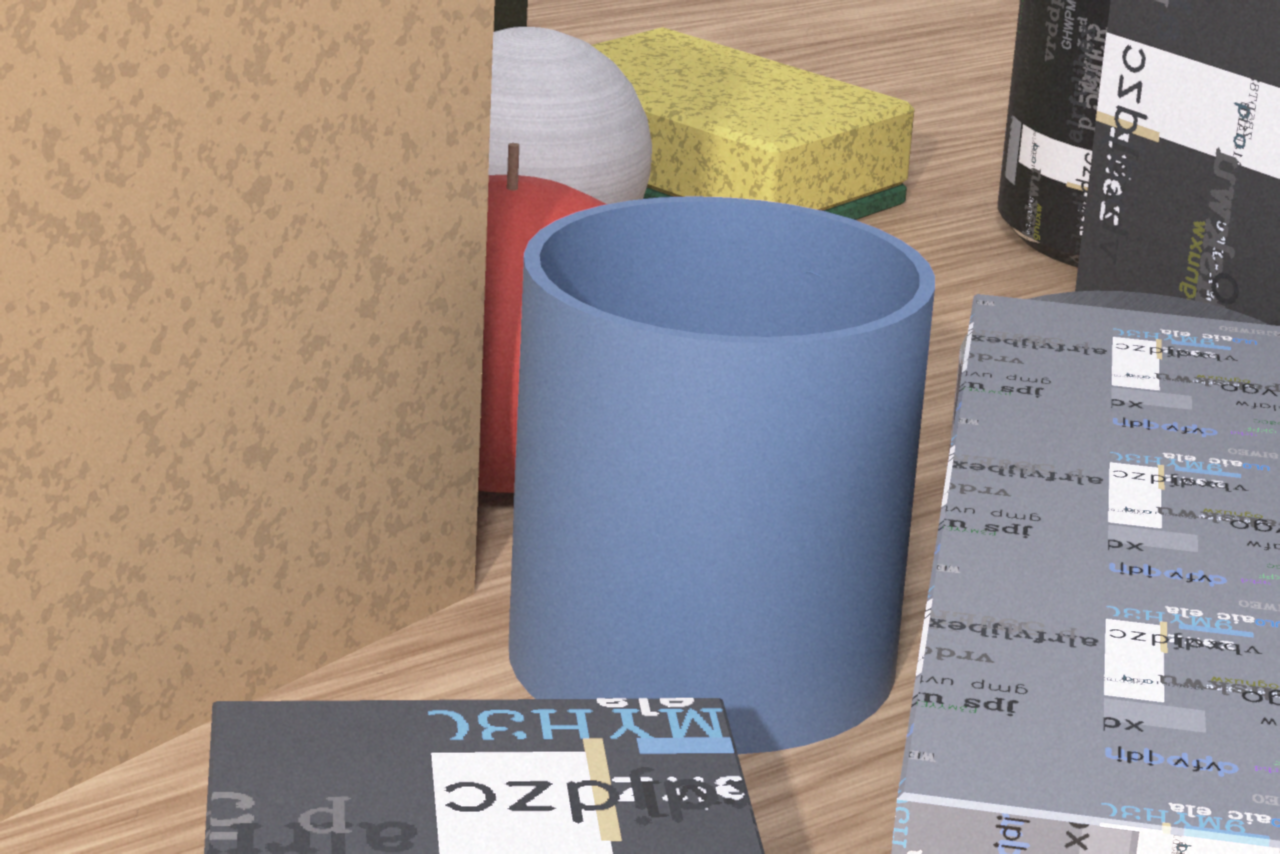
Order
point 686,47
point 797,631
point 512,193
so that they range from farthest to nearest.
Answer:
point 686,47 → point 512,193 → point 797,631

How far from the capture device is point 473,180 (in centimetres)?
56.1

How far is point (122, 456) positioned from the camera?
1.665 feet

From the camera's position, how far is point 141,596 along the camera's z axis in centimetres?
52.2

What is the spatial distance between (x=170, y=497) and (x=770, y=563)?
11.1 centimetres

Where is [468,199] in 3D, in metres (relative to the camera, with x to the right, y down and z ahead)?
(-0.034, -0.045, 0.562)

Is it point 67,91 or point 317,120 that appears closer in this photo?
point 67,91

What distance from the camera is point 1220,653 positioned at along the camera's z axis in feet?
1.462

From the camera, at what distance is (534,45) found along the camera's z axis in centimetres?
74.4

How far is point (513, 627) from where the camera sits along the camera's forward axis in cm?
56.9

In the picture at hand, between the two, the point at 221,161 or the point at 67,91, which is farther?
the point at 221,161

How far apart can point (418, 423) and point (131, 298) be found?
0.088m

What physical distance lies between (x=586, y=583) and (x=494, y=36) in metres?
0.250

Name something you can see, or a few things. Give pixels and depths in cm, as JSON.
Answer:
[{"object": "mug", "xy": [717, 460], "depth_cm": 52.1}]

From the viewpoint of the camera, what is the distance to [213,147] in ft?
1.648

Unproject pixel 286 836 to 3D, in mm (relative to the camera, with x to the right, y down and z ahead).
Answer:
(-57, 66, 460)

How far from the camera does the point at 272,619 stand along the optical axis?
55.3 cm

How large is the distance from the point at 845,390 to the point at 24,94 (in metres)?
0.156
